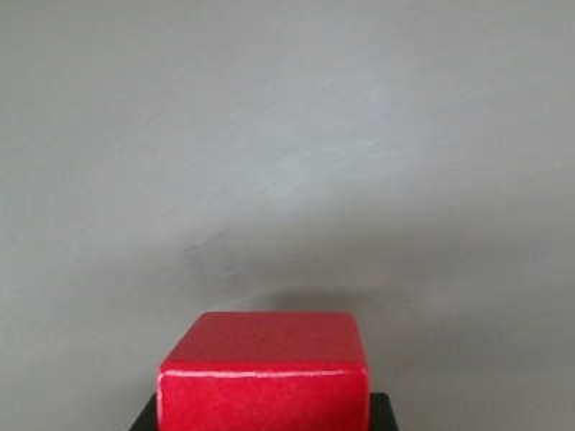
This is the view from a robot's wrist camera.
depth from camera for the red block at column 262, row 421
(Unit: m)
0.129 m
Please report how much more distance separates the camera from the point at column 572, row 306 than from the point at column 187, row 377. (Unit: m)
0.101 m
Range to the point at column 467, row 51, in m?
0.229 m
which one closer to camera, the point at column 194, row 334 or the point at column 421, row 16?
the point at column 194, row 334
